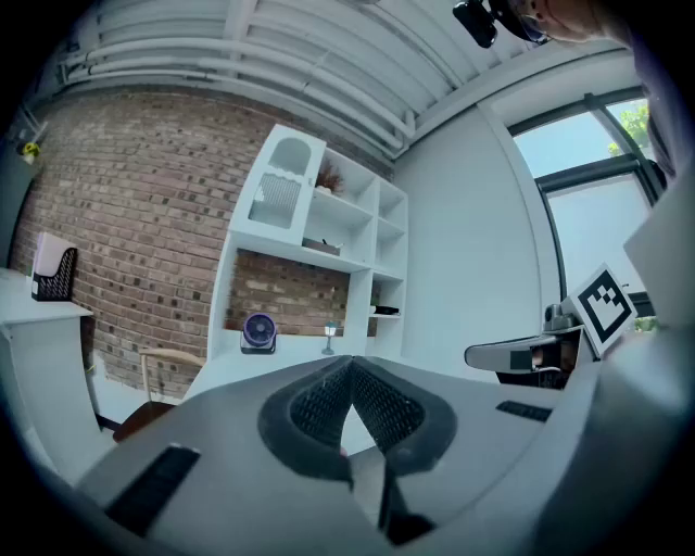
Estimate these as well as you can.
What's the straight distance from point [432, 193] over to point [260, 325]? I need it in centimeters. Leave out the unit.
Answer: 148.4
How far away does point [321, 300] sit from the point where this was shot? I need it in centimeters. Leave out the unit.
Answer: 104.9
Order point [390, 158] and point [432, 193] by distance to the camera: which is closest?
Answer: point [432, 193]
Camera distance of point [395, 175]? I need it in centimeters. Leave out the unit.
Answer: 161.0
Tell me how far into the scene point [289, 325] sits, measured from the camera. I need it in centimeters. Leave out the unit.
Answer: 92.0
